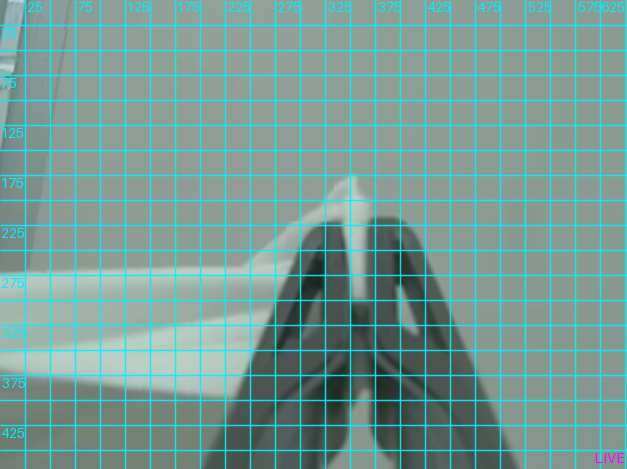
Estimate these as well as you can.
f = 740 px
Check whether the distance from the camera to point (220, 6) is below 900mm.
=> Yes.
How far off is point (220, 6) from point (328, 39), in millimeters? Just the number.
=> 73
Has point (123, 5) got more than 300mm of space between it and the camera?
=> Yes.
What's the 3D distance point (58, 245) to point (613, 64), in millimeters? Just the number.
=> 381
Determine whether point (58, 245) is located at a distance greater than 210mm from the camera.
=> Yes.
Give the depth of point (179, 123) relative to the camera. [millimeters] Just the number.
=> 471
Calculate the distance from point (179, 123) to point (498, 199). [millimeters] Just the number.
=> 214
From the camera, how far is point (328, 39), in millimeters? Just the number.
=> 476
